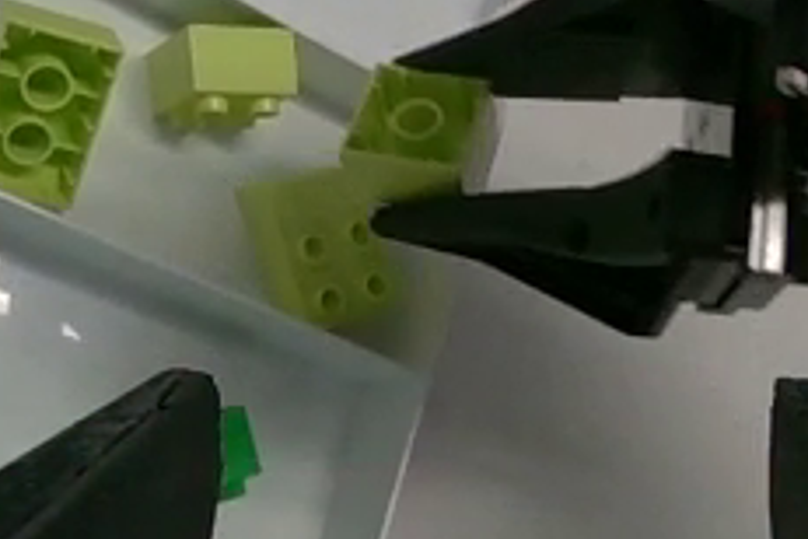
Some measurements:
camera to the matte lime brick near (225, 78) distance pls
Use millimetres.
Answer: 381 mm
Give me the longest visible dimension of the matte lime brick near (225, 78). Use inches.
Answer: 1.7 in
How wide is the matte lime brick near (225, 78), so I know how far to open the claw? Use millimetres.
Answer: 28 mm
